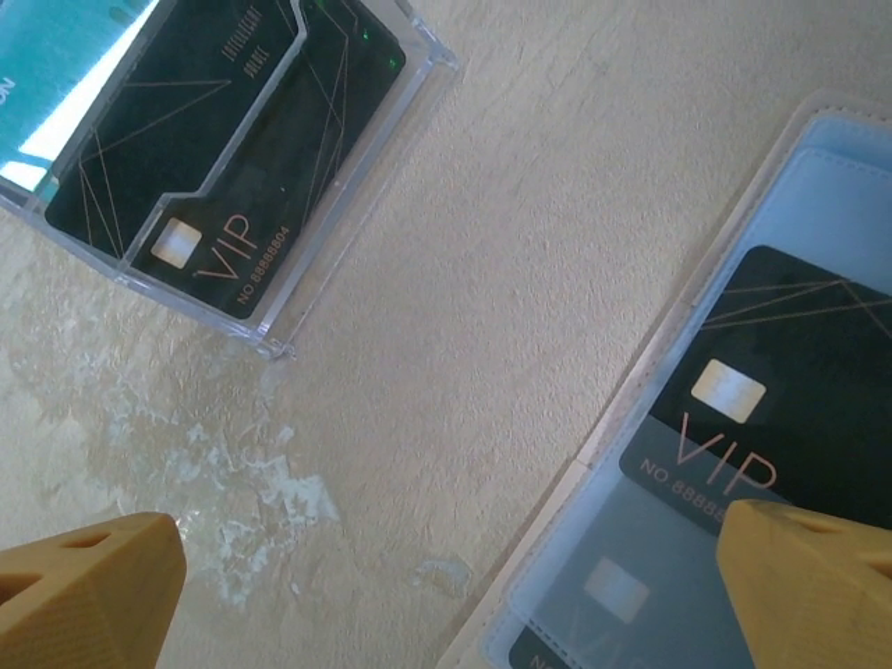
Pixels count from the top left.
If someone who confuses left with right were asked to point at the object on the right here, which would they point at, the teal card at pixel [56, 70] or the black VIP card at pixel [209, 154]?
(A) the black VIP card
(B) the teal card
B
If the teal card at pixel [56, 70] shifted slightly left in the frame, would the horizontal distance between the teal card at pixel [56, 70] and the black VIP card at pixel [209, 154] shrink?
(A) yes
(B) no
B
